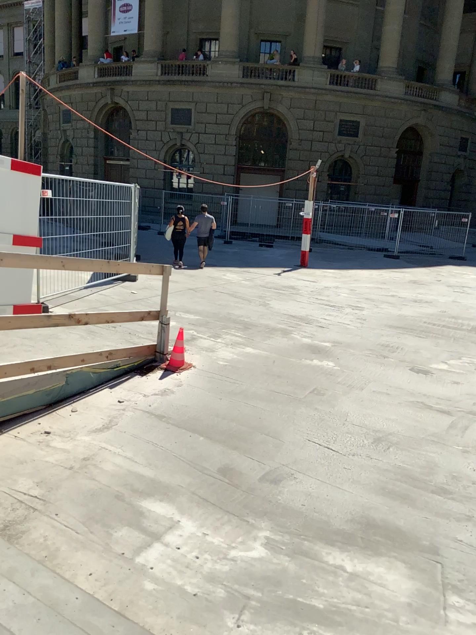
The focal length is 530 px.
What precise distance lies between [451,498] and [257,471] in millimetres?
1421

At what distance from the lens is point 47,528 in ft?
10.7

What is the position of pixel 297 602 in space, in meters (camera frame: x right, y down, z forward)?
(0.31, 1.53, 2.81)

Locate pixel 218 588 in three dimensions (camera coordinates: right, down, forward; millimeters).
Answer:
(-114, 1480, 2871)

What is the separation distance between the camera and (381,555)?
322 centimetres

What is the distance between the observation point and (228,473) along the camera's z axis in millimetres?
3996

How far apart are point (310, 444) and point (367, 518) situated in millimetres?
1041

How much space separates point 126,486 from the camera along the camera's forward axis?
377 centimetres

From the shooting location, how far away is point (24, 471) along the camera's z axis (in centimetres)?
389

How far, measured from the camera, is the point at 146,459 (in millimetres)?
4125

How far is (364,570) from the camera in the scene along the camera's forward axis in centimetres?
309

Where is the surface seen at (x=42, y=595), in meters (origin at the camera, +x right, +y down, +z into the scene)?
(-0.94, 1.34, 2.53)

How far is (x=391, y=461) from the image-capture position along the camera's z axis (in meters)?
4.32

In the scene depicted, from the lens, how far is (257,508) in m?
3.61

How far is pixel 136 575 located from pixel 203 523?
0.61m
